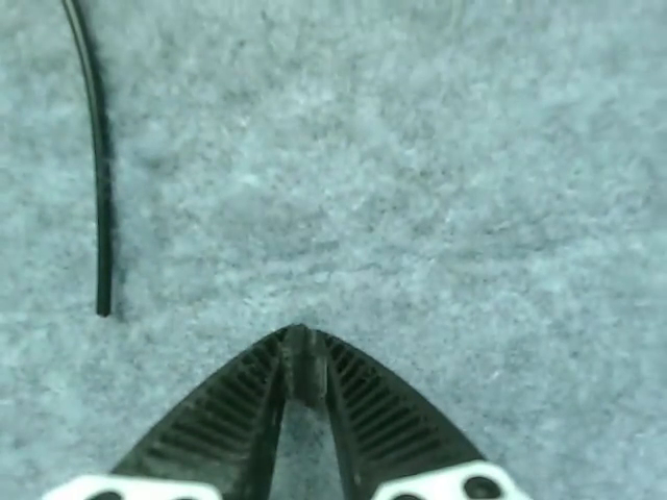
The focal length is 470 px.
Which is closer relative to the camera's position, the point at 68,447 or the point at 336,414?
the point at 336,414

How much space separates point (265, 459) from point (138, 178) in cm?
7.2

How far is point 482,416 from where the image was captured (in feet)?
0.38

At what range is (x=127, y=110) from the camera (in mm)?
113

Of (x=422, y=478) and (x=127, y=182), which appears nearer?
(x=422, y=478)

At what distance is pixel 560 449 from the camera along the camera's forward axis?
0.385ft

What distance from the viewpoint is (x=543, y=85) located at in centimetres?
10.9

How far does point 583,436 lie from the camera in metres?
0.12

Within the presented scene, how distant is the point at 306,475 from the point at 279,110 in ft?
0.30

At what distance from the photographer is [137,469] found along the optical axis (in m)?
0.08

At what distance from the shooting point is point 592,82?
0.11 metres

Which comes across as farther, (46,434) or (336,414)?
(46,434)

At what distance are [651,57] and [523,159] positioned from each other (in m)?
0.04

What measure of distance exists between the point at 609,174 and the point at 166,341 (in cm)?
11.5

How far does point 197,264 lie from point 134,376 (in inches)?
1.32

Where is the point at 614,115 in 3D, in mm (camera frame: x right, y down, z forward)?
(63, -32, 109)

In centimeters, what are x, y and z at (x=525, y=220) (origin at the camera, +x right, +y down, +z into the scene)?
(4.3, -0.7, 11.2)

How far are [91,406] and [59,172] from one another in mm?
60

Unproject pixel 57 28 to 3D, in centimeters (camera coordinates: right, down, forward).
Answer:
(-6.9, -5.3, 11.3)

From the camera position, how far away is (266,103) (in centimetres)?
11.2

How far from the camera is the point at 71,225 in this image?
4.60 inches
